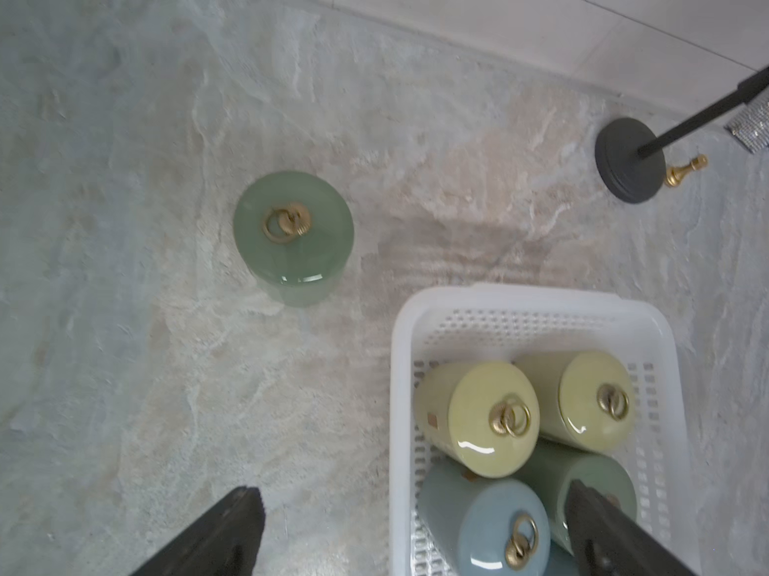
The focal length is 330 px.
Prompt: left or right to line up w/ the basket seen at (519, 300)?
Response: Right

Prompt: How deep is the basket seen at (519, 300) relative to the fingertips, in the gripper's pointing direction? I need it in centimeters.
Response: 16.7 centimeters

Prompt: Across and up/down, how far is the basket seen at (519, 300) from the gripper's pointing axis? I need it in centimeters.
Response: Right 7.8 centimeters, then down 2.4 centimeters

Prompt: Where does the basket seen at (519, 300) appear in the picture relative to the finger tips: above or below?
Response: Above

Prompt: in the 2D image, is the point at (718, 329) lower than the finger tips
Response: No

